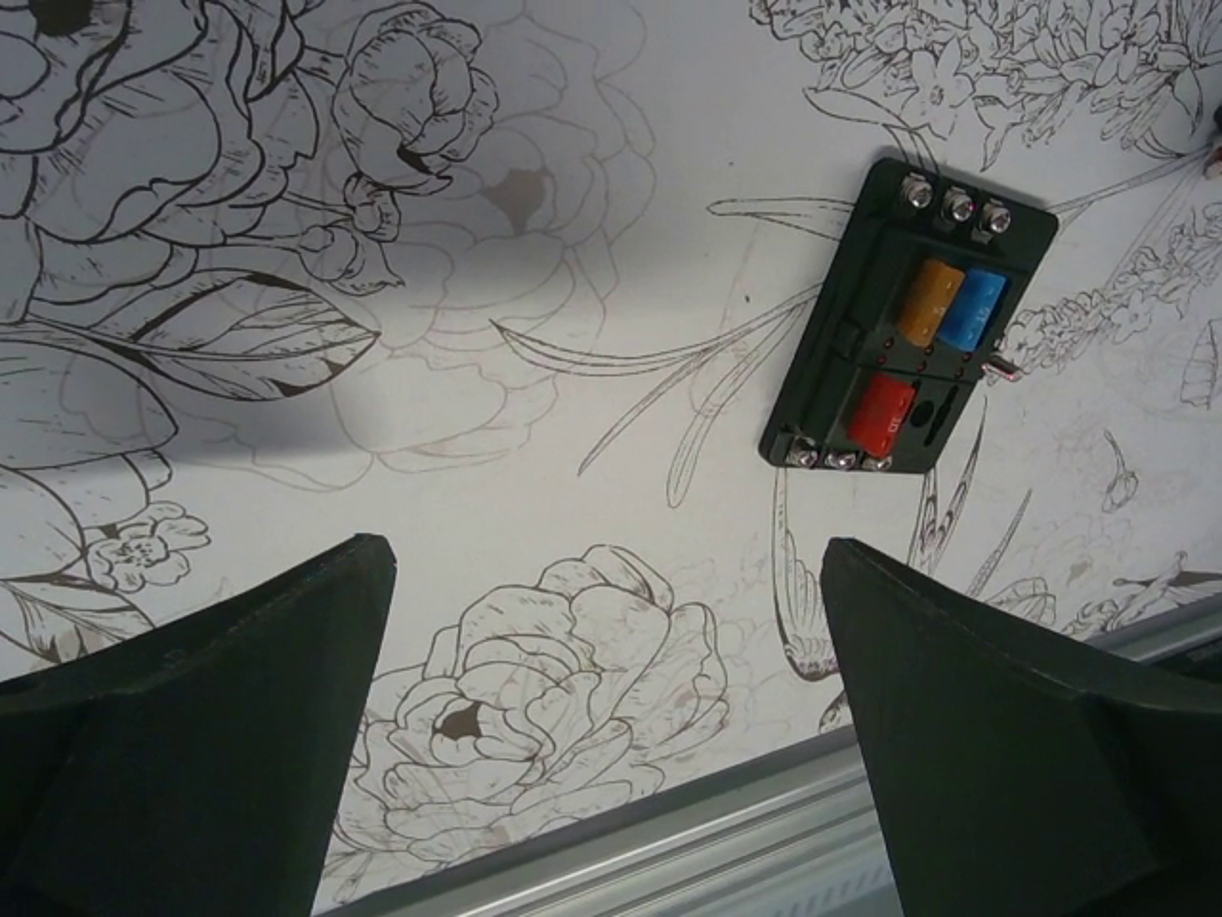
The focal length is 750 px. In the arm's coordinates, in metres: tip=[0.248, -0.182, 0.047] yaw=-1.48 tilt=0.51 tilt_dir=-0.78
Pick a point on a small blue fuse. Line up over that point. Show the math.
Small blue fuse: pixel (965, 323)
Where the gripper would land: (516, 448)
Offset right in the image ≈ 0.107 m
Offset up in the image ≈ 0.026 m
Image right, in the arm's axes = (cos(yaw), sin(yaw)) = (cos(-1.48), sin(-1.48)) = (0.091, -0.996)
Image up, in the arm's axes = (-sin(yaw), cos(yaw)) = (0.996, 0.091)
Move = offset right × image right + offset up × image up = 0.107 × (0.091, -0.996) + 0.026 × (0.996, 0.091) = (0.036, -0.104) m
New position = tip + move = (0.248, -0.182) + (0.036, -0.104) = (0.284, -0.286) m
Length of the move = √(0.036² + (-0.104)²) = 0.110 m
Already lined up (within 0.02 m)? 0.110 ≥ 0.02, so no
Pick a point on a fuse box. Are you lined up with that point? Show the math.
Fuse box: pixel (940, 253)
Where the gripper would land: (516, 448)
Offset right in the image ≈ 0.102 m
Offset up in the image ≈ 0.042 m
Image right, in the arm's axes = (cos(yaw), sin(yaw)) = (cos(-1.48), sin(-1.48)) = (0.091, -0.996)
Image up, in the arm's axes = (-sin(yaw), cos(yaw)) = (0.996, 0.091)
Move = offset right × image right + offset up × image up = 0.102 × (0.091, -0.996) + 0.042 × (0.996, 0.091) = (0.051, -0.098) m
New position = tip + move = (0.248, -0.182) + (0.051, -0.098) = (0.299, -0.280) m
Length of the move = √(0.051² + (-0.098)²) = 0.110 m
Lined up (within 0.02 m)? 0.110 ≥ 0.02, so no
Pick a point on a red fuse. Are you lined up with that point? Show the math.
Red fuse: pixel (884, 402)
Where the gripper would land: (516, 448)
Offset right in the image ≈ 0.088 m
Offset up in the image ≈ 0.008 m
Image right, in the arm's axes = (cos(yaw), sin(yaw)) = (cos(-1.48), sin(-1.48)) = (0.091, -0.996)
Image up, in the arm's axes = (-sin(yaw), cos(yaw)) = (0.996, 0.091)
Move = offset right × image right + offset up × image up = 0.088 × (0.091, -0.996) + 0.008 × (0.996, 0.091) = (0.016, -0.087) m
New position = tip + move = (0.248, -0.182) + (0.016, -0.087) = (0.264, -0.269) m
Length of the move = √(0.016² + (-0.087)²) = 0.088 m
Lined up (within 0.02 m)? 0.088 ≥ 0.02, so no
